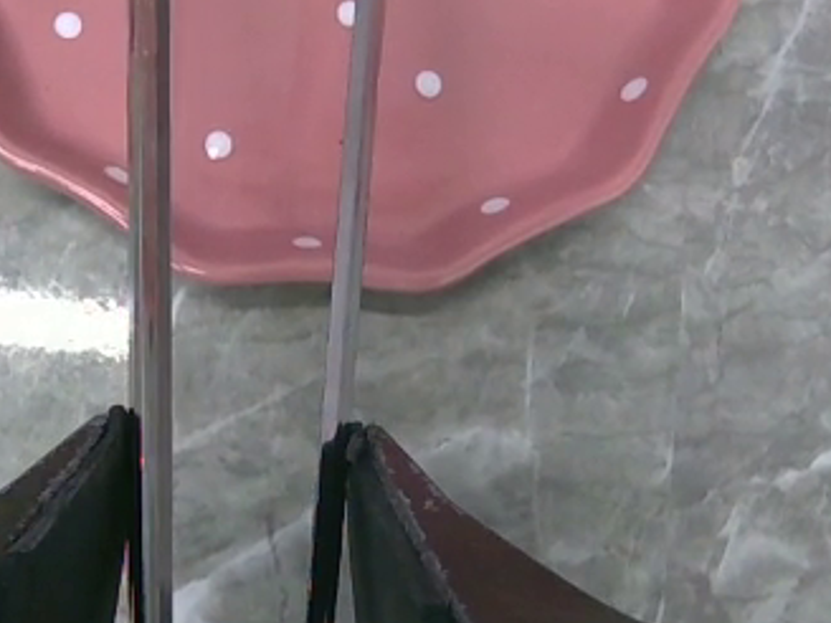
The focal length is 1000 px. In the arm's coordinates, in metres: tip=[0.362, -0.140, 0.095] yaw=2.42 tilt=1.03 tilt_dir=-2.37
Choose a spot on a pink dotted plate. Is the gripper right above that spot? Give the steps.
Pink dotted plate: at (487, 92)
Going straight down, the gripper lands at: (209, 449)
Offset right in the image ≈ 0.064 m
Offset up in the image ≈ 0.085 m
Image right, in the arm's axes = (cos(yaw), sin(yaw)) = (cos(2.42), sin(2.42)) = (-0.751, 0.661)
Image up, in the arm's axes = (-sin(yaw), cos(yaw)) = (-0.661, -0.751)
Move = offset right * image right + offset up * image up = 0.064 * (-0.751, 0.661) + 0.085 * (-0.661, -0.751) = (-0.104, -0.022) m
New position = tip + move = (0.362, -0.140) + (-0.104, -0.022) = (0.258, -0.162) m
Distance to move = sqrt((-0.104)^2 + (-0.022)^2) = 0.106 m
Lined up (within 0.02 m)? 0.106 >= 0.02, so no
